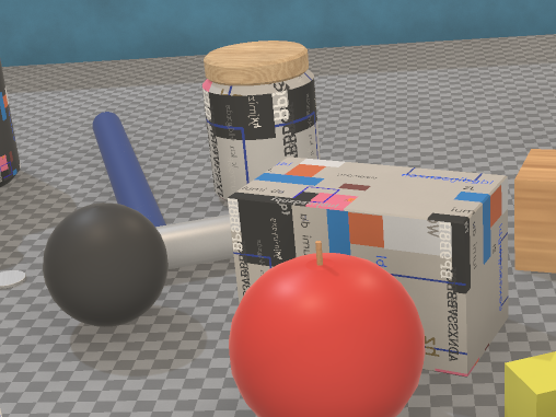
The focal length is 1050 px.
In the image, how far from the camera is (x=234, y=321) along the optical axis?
442 millimetres

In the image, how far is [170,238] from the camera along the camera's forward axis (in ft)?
2.052

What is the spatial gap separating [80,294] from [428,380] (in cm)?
18.2

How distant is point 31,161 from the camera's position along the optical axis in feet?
2.859

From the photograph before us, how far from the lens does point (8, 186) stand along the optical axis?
815 millimetres

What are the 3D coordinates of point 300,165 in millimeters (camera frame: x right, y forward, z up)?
(12, 554, 22)

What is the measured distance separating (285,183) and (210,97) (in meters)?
0.192

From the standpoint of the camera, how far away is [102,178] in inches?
32.00

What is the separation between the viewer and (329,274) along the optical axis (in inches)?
16.88

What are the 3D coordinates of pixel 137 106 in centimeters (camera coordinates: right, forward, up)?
(-13.4, 100.7, 9.7)

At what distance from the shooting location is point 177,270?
2.086 feet

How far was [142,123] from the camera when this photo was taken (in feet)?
3.122

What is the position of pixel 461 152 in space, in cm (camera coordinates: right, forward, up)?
(13.9, 79.8, 4.2)

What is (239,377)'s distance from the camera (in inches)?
17.09
